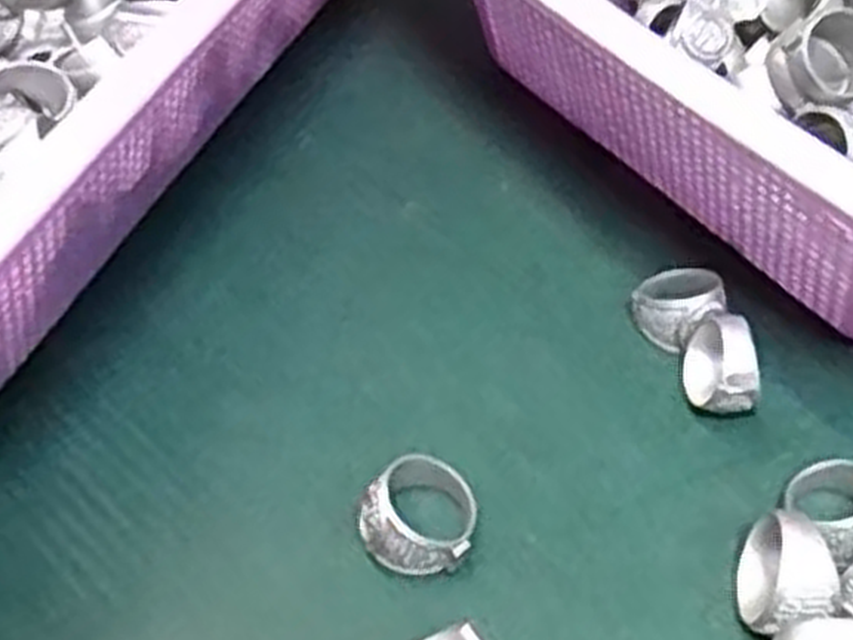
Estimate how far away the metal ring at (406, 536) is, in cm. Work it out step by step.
Endpoints: (417, 453), (417, 579)
Actual span ~ 3.0 cm
Apparent span = 579 - 453 = 126 px
Focal length ~ 1170 px
Depth = focal length * actual span / apparent span = 1170 * 3.0 / 126 = 27.9 cm
